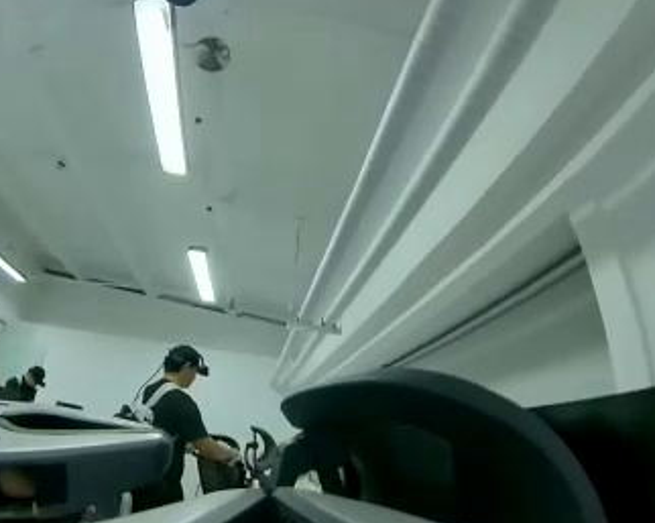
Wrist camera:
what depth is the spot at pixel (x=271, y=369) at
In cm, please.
The spot at pixel (x=271, y=369) sits about 460.4 cm away.

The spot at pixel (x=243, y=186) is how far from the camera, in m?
Maybe 2.894 m.

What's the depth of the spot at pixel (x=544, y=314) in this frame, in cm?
Its depth is about 108.6 cm.

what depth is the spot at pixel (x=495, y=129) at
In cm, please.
Roughly 108.3 cm.

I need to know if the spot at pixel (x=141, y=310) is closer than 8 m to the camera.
Yes

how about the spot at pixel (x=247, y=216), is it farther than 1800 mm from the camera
Yes

